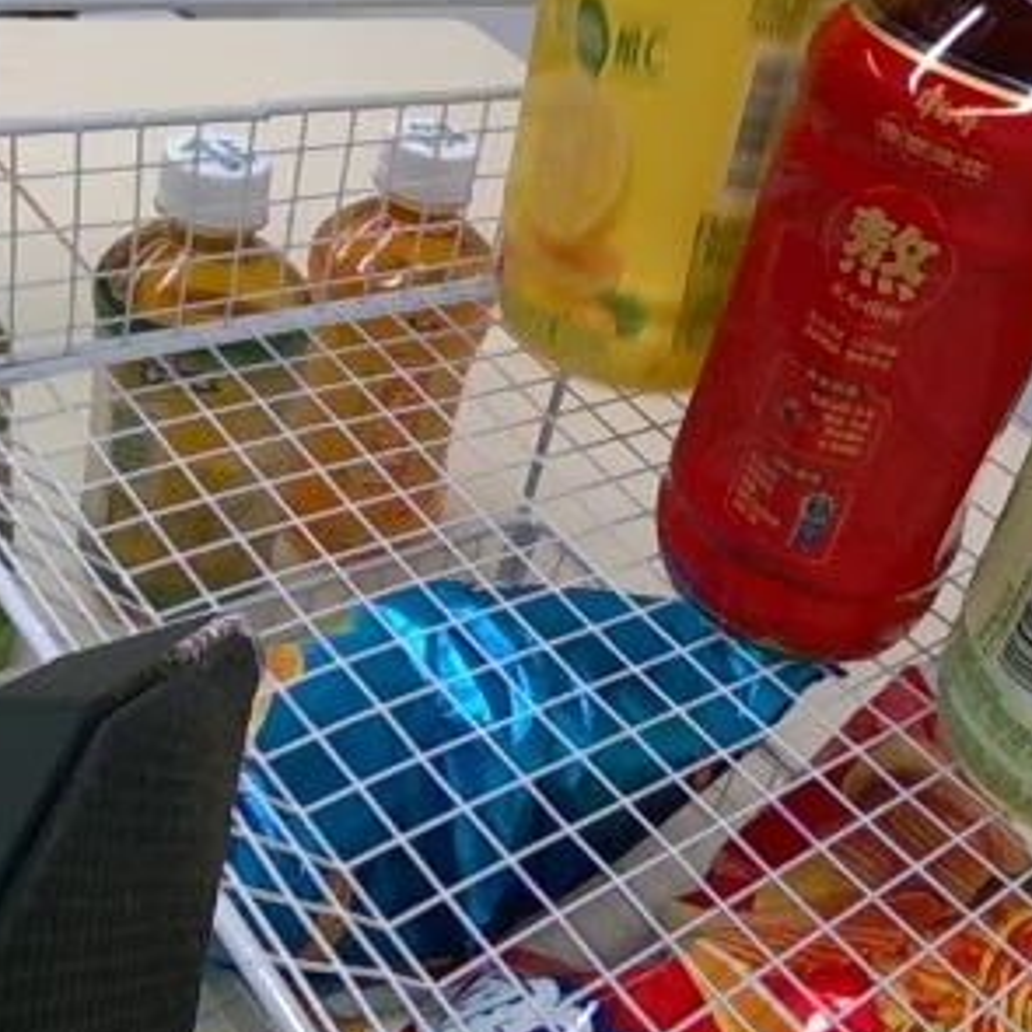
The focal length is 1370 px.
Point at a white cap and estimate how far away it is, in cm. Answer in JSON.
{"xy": [215, 183], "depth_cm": 35.1}
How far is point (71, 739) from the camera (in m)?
0.072
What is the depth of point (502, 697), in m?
0.304
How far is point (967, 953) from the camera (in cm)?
27.9
